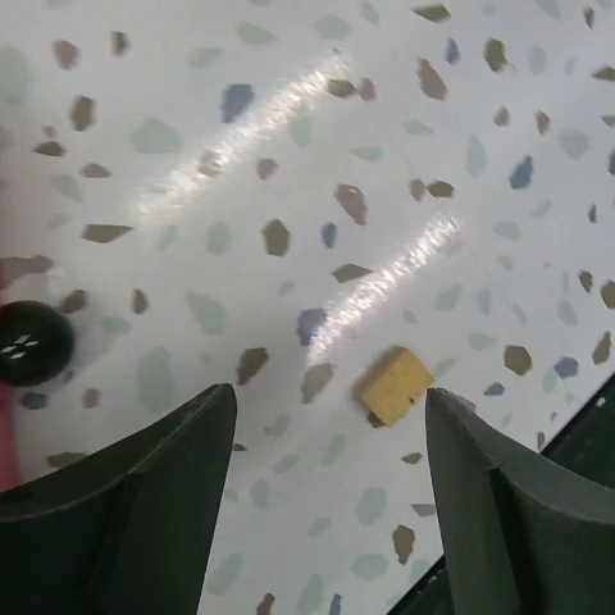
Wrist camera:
Tap the black knob on its side farthest from the small beige block seen at (390, 390). Does it scoot left or right as the camera sees it?
A) right
B) left
A
To slide the black knob to the horizontal centre of the photo, which way should it move, right or left?
A) left
B) right
B
